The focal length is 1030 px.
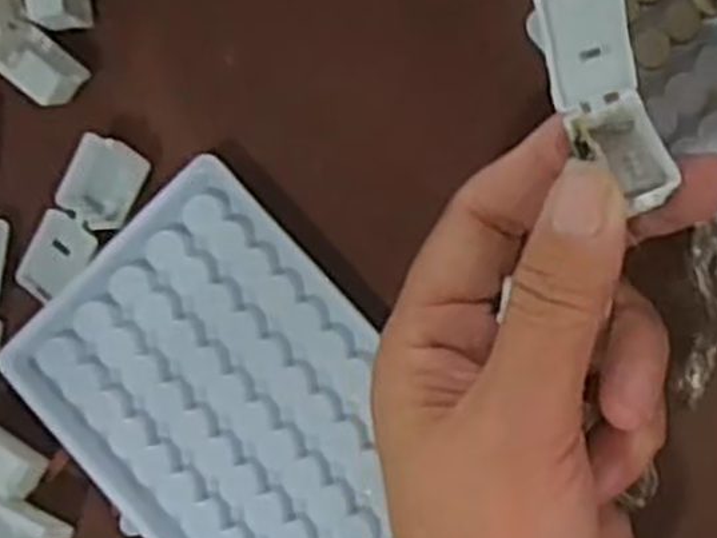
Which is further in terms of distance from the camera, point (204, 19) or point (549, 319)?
point (204, 19)

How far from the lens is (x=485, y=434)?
0.22 meters

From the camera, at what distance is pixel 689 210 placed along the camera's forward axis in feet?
0.77

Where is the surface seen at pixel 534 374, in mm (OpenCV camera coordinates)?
(39, 23, 220)

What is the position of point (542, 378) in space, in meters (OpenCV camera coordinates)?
(0.040, 0.024, 0.220)

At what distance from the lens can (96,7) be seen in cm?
35.6

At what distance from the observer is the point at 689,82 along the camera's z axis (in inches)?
11.79

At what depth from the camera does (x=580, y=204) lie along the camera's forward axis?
0.23m

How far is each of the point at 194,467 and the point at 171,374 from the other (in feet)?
0.10

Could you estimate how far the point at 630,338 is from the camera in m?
0.24

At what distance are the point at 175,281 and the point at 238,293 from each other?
0.067 feet

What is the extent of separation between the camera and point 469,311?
25.1cm

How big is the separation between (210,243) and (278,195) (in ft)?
0.09

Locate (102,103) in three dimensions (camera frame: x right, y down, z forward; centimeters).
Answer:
(-8.1, -5.3, 35.2)

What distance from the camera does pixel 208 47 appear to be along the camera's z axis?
34.4cm

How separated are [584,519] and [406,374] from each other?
54 mm

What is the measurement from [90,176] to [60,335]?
0.167 feet

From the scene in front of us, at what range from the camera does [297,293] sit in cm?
32.1

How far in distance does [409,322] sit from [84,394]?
5.17 inches
